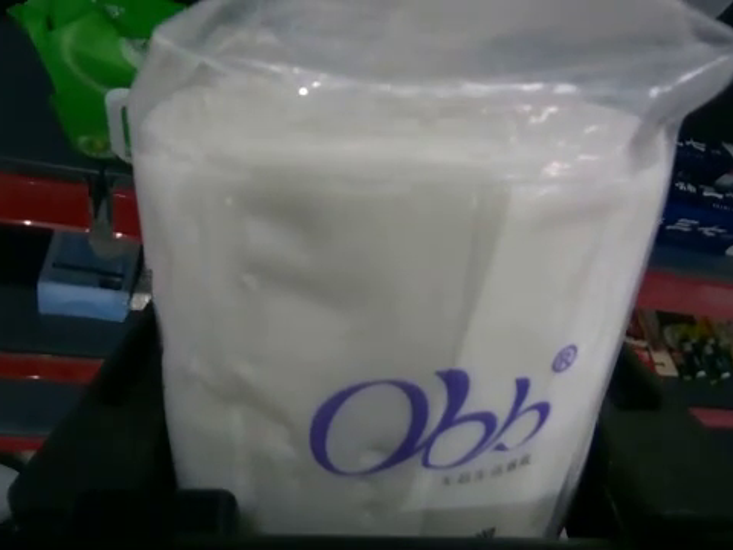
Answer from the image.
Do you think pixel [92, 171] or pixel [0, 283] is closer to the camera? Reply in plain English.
Pixel [92, 171] is the nearer one.
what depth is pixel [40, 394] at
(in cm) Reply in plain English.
94.0 centimetres, roughly.
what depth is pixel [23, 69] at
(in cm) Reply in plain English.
About 33.4 centimetres.
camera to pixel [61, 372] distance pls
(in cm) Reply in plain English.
Depth: 65.2 centimetres.
